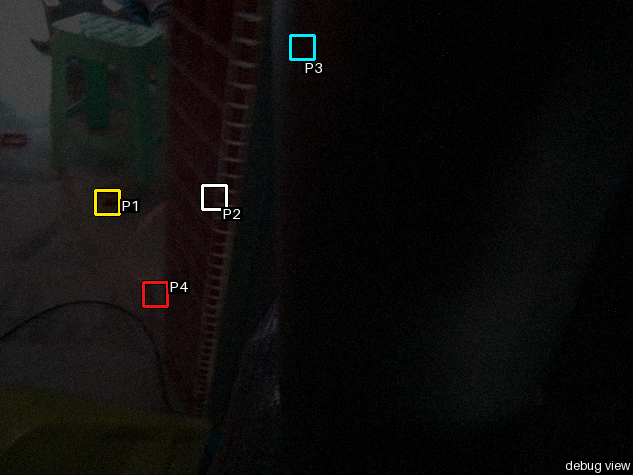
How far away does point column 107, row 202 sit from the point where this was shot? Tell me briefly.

121.4 centimeters or so.

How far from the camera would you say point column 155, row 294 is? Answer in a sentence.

I'd estimate 91.5 centimeters.

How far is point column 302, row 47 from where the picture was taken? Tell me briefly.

Roughly 4.8 centimeters.

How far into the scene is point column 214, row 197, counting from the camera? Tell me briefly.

Roughly 44.8 centimeters.

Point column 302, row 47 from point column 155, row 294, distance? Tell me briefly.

95.6 centimeters or so.

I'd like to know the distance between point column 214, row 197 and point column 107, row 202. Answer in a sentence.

They're about 92.8 centimeters apart.

